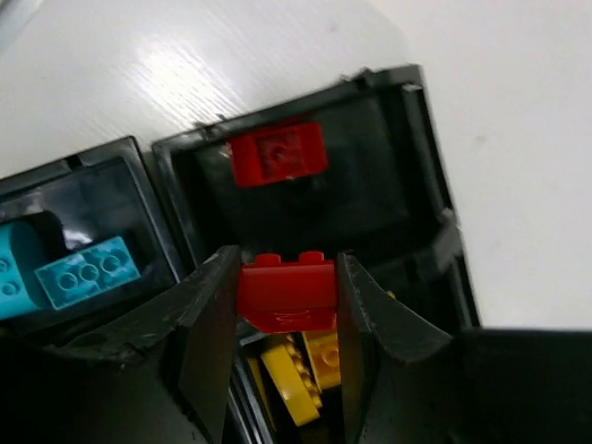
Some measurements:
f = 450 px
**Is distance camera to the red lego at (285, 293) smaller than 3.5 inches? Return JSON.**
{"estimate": false}

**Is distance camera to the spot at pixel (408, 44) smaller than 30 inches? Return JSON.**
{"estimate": true}

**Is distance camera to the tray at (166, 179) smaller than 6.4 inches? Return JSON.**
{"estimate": false}

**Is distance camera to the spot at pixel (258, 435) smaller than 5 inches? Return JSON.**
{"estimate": false}

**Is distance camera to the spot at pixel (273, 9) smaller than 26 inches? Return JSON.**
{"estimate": true}

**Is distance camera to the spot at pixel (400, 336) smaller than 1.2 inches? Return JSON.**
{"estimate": false}

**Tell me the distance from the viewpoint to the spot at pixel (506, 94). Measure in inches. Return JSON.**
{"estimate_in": 13.4}

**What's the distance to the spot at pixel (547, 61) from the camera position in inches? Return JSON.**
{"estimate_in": 13.3}

